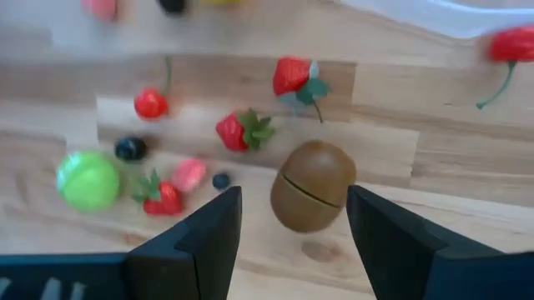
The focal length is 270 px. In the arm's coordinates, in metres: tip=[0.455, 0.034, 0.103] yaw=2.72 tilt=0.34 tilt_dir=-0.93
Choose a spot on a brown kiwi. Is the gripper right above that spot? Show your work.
Brown kiwi: pixel (313, 196)
Going straight down, the gripper lands at: (320, 159)
Offset right in the image ≈ -0.004 m
Offset up in the image ≈ -0.024 m
Image right, in the arm's axes = (cos(yaw), sin(yaw)) = (cos(2.72), sin(2.72)) = (-0.912, 0.409)
Image up, in the arm's axes = (-sin(yaw), cos(yaw)) = (-0.409, -0.912)
Move = offset right × image right + offset up × image up = -0.004 × (-0.912, 0.409) + (-0.024) × (-0.409, -0.912) = (0.013, 0.020) m
Goal = tip + move = (0.455, 0.034) + (0.013, 0.020) = (0.468, 0.054) m
Length of the move = √(0.013² + 0.020²) = 0.024 m
Lined up (within 0.02 m)? 0.024 ≥ 0.02, so no
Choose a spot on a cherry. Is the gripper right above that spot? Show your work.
Cherry: pixel (150, 103)
Going straight down, the gripper lands at: (320, 159)
Offset right in the image ≈ -0.139 m
Offset up in the image ≈ 0.033 m
Image right, in the arm's axes = (cos(yaw), sin(yaw)) = (cos(2.72), sin(2.72)) = (-0.912, 0.409)
Image up, in the arm's axes = (-sin(yaw), cos(yaw)) = (-0.409, -0.912)
Move = offset right × image right + offset up × image up = -0.139 × (-0.912, 0.409) + 0.033 × (-0.409, -0.912) = (0.113, -0.087) m
Goal = tip + move = (0.455, 0.034) + (0.113, -0.087) = (0.568, -0.053) m
Length of the move = √(0.113² + (-0.087)²) = 0.143 m
Lined up (within 0.02 m)? 0.143 ≥ 0.02, so no
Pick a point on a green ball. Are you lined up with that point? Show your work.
Green ball: pixel (86, 180)
Going straight down, the gripper lands at: (320, 159)
Offset right in the image ≈ -0.194 m
Offset up in the image ≈ -0.030 m
Image right, in the arm's axes = (cos(yaw), sin(yaw)) = (cos(2.72), sin(2.72)) = (-0.912, 0.409)
Image up, in the arm's axes = (-sin(yaw), cos(yaw)) = (-0.409, -0.912)
Move = offset right × image right + offset up × image up = -0.194 × (-0.912, 0.409) + (-0.030) × (-0.409, -0.912) = (0.189, -0.052) m
Goal = tip + move = (0.455, 0.034) + (0.189, -0.052) = (0.644, -0.018) m
Length of the move = √(0.189² + (-0.052)²) = 0.196 m
Lined up (within 0.02 m)? 0.196 ≥ 0.02, so no
